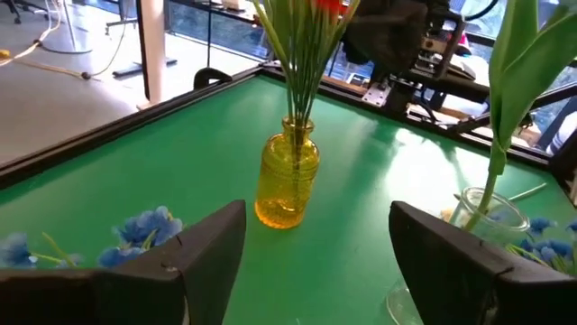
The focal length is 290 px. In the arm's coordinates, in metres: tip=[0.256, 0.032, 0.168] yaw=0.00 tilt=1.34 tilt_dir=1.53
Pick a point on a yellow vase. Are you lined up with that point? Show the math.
Yellow vase: at (288, 176)
Going straight down, the gripper lands: below the image
Error right in the image ≈ 0.007 m
Error up in the image ≈ 0.180 m
Image right, in the arm's axes = (cos(yaw), sin(yaw)) = (cos(0.00), sin(0.00)) = (1.000, 0.000)
Image up, in the arm's axes = (-sin(yaw), cos(yaw)) = (0.000, 1.000)
Move = error right × image right + error up × image up = 0.007 × (1.000, 0.000) + 0.180 × (0.000, 1.000) = (0.007, 0.180) m
Goal = tip + move = (0.256, 0.032) + (0.007, 0.180) = (0.263, 0.212) m
Distance to move = √(0.007² + 0.180²) = 0.180 m
Lined up (within 0.02 m)? 0.180 ≥ 0.02, so no
